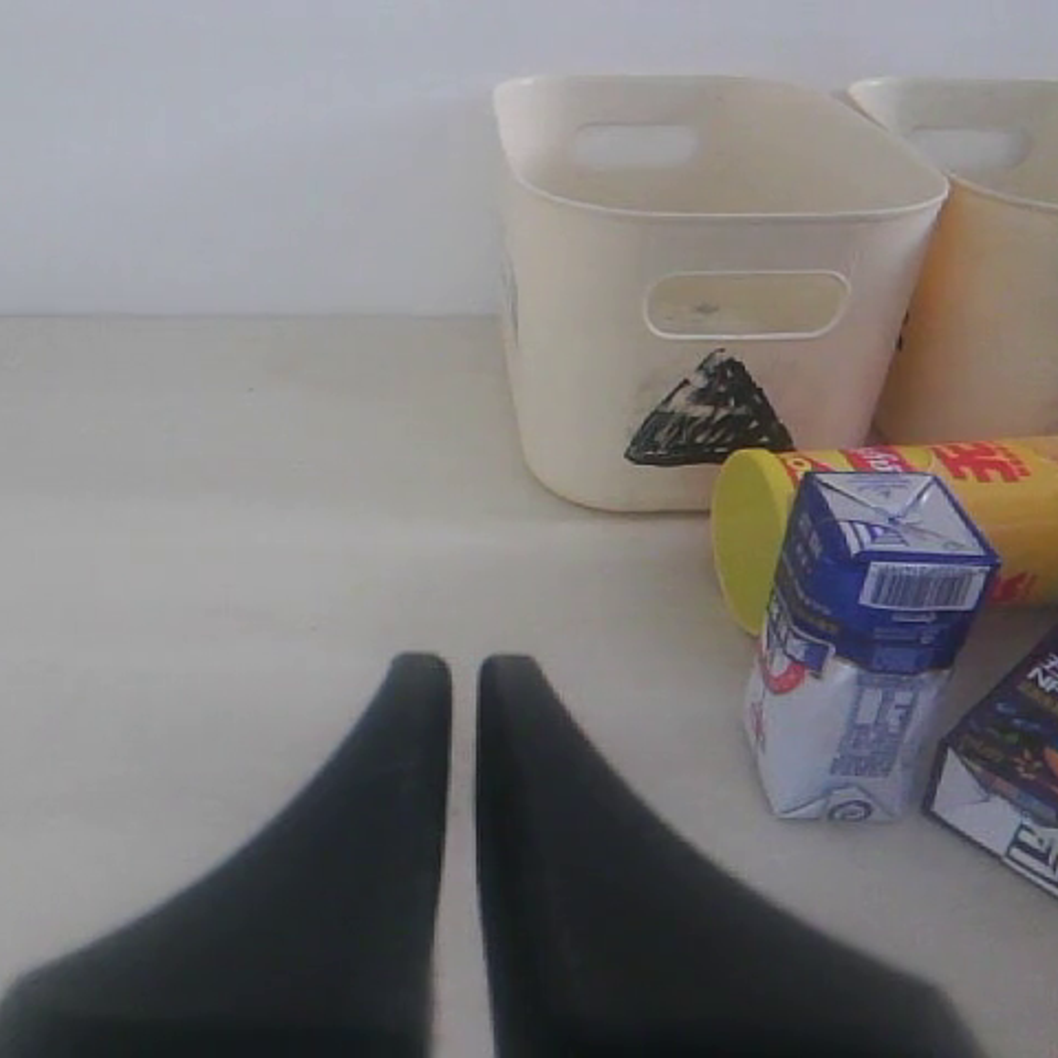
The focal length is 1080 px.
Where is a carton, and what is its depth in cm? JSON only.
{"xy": [858, 642], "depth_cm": 30.9}
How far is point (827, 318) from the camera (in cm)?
47.9
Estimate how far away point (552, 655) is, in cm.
42.3
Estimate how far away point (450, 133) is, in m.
0.635
